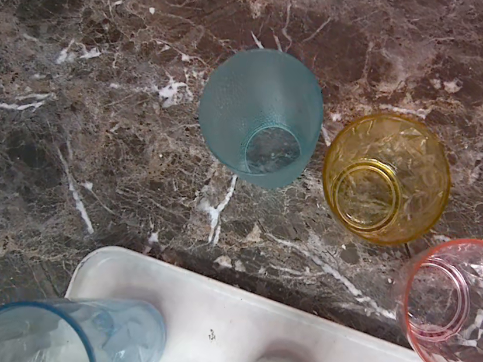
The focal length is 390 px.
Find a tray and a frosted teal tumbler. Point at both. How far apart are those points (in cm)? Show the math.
Tray: at (226, 326), depth ≈ 33.4 cm
Frosted teal tumbler: at (261, 97), depth ≈ 25.2 cm
Difference in the image plane ≈ 16.9 cm
Depth difference = 33.4 - 25.2 = 8.2 cm
Total distance = sqrt(difference in the image plane^2 + depth difference^2) = sqrt(16.9^2 + 8.2^2) = 18.8 cm
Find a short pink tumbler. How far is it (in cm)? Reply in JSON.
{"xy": [468, 293], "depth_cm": 33.0}
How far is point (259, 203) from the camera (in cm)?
35.4
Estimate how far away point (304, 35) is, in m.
0.381
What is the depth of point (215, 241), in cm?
35.1
